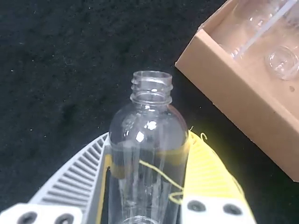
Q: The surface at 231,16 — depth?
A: About 23.1 centimetres.
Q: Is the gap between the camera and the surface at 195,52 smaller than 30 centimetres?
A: Yes.
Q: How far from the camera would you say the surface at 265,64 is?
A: About 22.6 centimetres.
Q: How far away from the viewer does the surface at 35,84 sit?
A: About 18.3 centimetres.
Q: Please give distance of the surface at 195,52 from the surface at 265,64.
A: About 9.9 centimetres.
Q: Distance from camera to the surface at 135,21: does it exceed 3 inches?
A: Yes.
